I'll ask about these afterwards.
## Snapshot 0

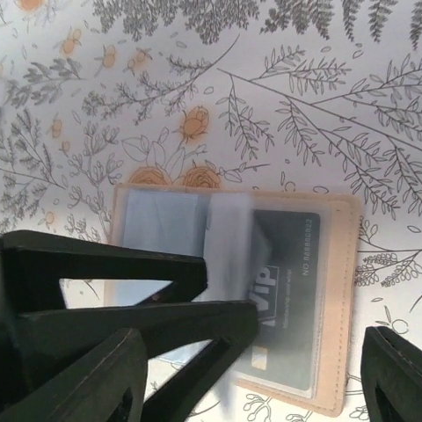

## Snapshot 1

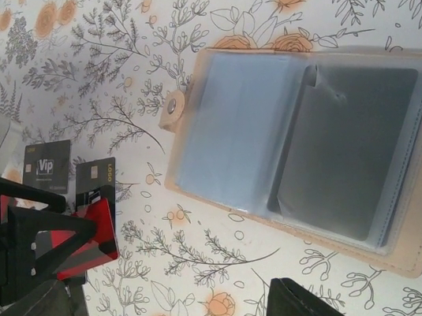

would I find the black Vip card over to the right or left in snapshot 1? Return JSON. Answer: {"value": "left"}
